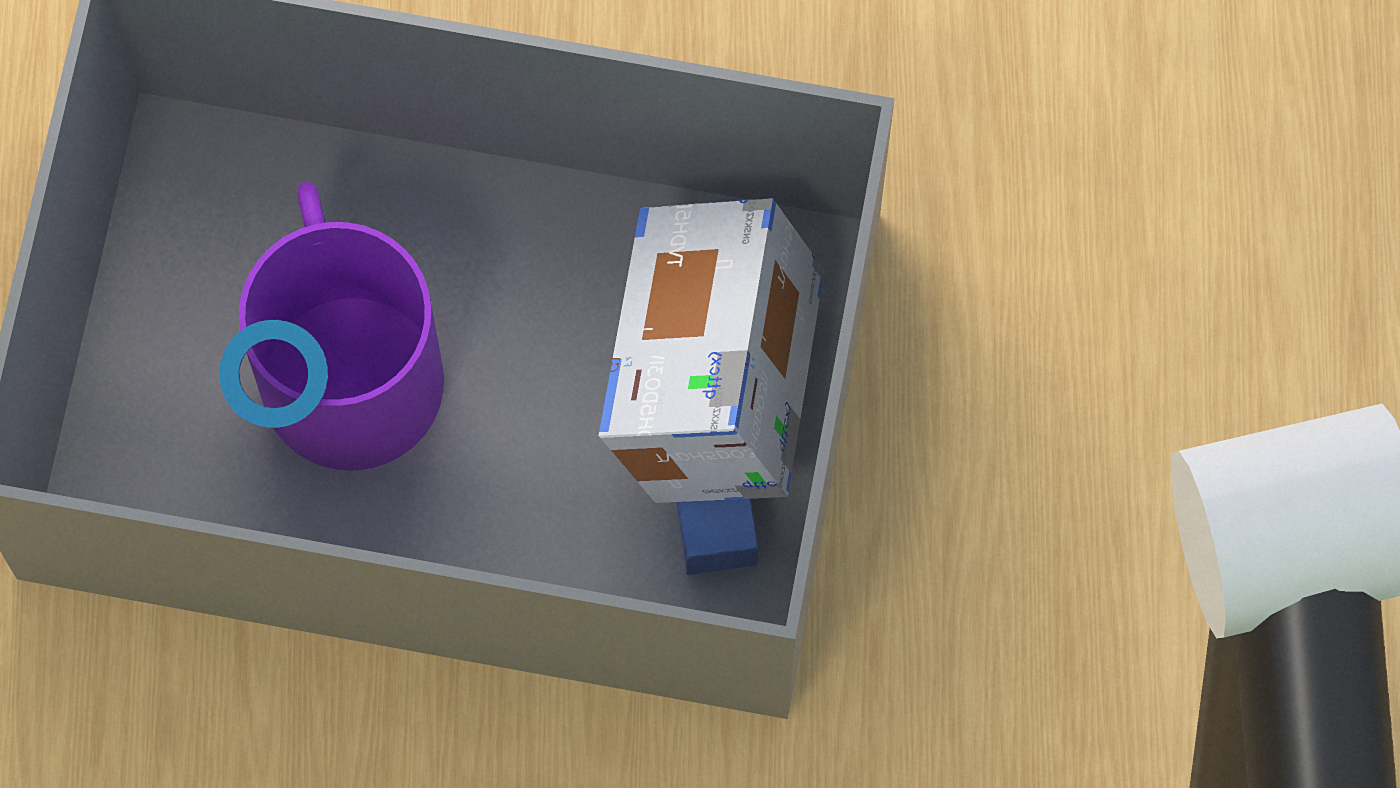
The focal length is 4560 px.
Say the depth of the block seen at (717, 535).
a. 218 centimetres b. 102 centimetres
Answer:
a.
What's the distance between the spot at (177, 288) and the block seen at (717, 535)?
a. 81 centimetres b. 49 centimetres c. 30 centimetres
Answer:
c.
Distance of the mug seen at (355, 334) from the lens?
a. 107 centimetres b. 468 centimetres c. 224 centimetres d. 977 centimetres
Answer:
c.
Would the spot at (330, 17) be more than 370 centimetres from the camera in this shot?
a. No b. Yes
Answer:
a.
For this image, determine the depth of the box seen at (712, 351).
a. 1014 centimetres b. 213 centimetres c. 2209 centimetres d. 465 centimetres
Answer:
b.
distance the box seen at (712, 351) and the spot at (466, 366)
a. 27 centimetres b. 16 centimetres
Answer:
b.
